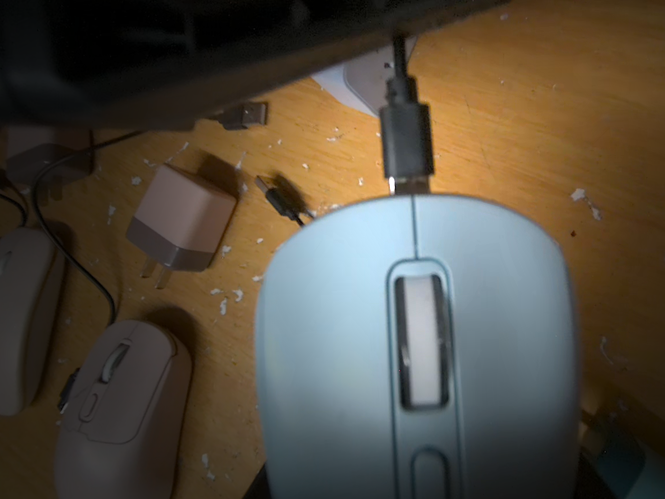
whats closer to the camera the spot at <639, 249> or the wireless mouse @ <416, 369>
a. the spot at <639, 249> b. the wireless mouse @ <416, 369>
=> b
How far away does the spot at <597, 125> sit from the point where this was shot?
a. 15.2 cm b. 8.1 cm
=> a
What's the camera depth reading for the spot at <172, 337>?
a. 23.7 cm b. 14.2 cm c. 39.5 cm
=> a
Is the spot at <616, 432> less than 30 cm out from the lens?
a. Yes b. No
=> a
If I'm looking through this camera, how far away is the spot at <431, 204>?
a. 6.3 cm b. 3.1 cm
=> a
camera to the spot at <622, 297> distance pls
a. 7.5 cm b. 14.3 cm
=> b
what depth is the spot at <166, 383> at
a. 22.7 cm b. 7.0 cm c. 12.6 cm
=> a
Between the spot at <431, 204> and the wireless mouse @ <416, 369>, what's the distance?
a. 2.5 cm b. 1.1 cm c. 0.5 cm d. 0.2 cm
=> a
